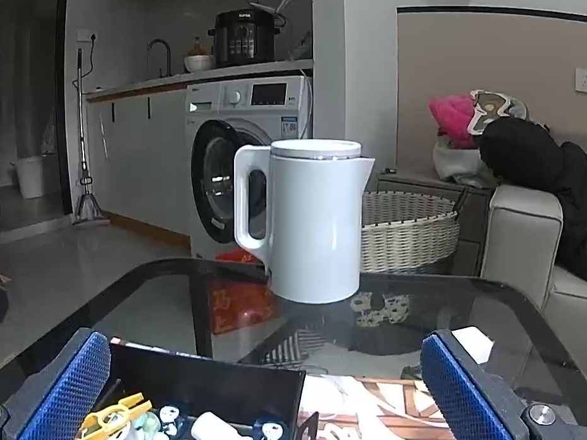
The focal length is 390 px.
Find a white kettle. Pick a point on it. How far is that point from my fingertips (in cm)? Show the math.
Where the fingertips would meet: pixel (268, 332), depth ≈ 12.9 cm
White kettle: pixel (308, 248), depth ≈ 53.4 cm
Ahead = object depth - fingertip depth = 53.4 - 12.9 = 40.5 cm
Right of the fingertips ≈ 5.9 cm
Down from the fingertips ≈ -0.6 cm
Straight-line distance = √(ahead² + right² + down²) = √(40.5² + 5.9² + (-0.6)²) = 40.9 cm
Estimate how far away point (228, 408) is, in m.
0.305
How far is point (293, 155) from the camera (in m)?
0.506
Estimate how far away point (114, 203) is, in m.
2.387
